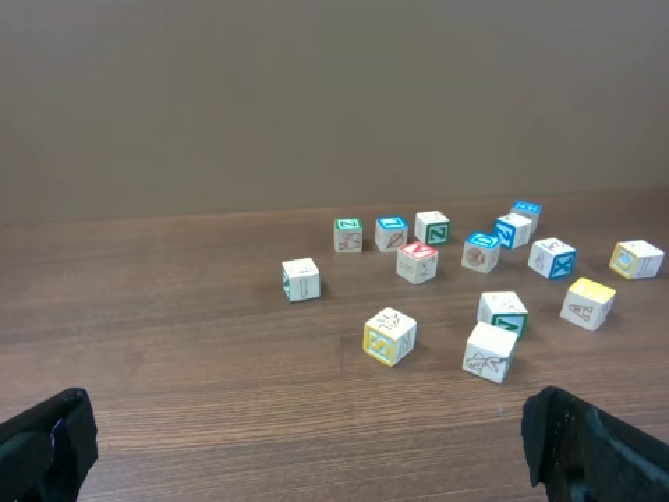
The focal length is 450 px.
How far the fingers are from the whitish cube seen at (389,332)? Reply in plain English.
Distance is 26.0 centimetres.
How close are the fingertips to the blue-faced cube seen at (554,255), distance-wise? Reply in plain English.
Approximately 42.5 centimetres.
In the direction the gripper is pointing, how far off is the pale cube seen at (590,297)? Reply in plain English.
Approximately 25.4 centimetres.
